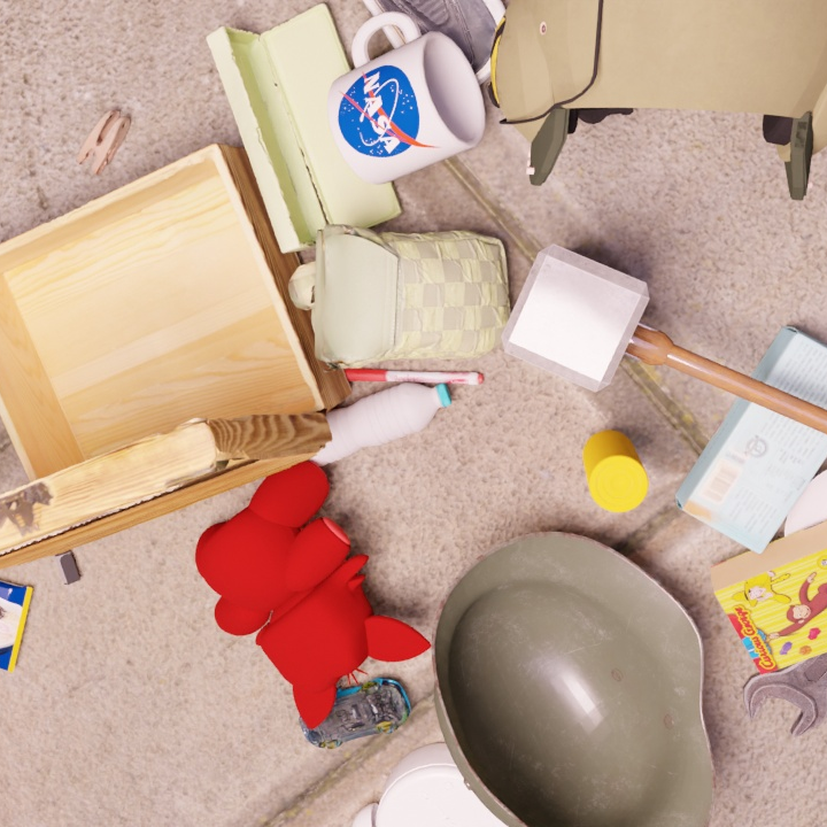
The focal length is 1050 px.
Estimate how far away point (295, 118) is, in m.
0.823
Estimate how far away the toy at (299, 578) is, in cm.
90.6
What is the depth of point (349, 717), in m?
0.948
